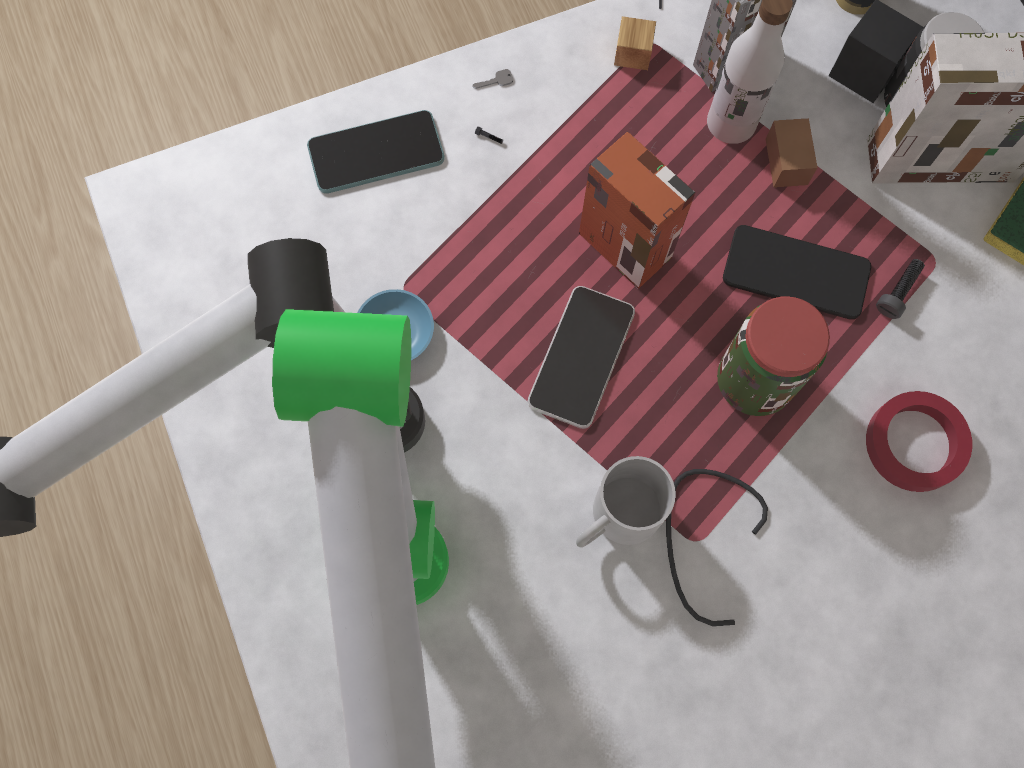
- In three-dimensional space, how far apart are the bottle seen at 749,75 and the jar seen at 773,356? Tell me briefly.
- Looks like 0.32 m.
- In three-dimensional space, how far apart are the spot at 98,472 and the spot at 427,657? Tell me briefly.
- Looks like 1.22 m.
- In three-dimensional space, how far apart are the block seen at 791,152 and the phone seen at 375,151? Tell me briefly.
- Looks like 0.48 m.
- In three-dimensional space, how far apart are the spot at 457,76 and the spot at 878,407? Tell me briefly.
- Looks like 0.63 m.
